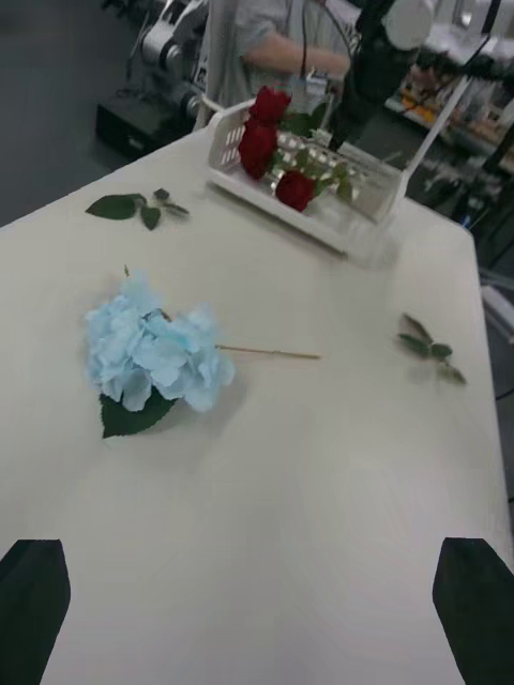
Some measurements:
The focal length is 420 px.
(1) Distance of pixel <93, 380> from the lens? Give it in mm. No need to be exact. Say it as you would aloud.
Solution: four hundred twenty-six millimetres
(2) Compared to pixel <334, 655>, how much farther from the lens is pixel <414, 455>? Give it in mm. No need to be exact. Say it as you would aloud.
Solution: one hundred seventy-five millimetres
(3) Pixel <480, 379> vs pixel <86, 665>: how much deeper into the scene is the first? Give it in mm. No need to be exact. Say it as you would aloud.
Solution: three hundred eighty-nine millimetres
(4) Camera-wise, pixel <407, 309> or pixel <159, 120>, which is closer?
Solution: pixel <407, 309>
(5) Q: distance between pixel <159, 120> and pixel <407, 309>? Give it in mm. No need to be exact. Say it as you would aloud.
Solution: two thousand one hundred sixty-one millimetres
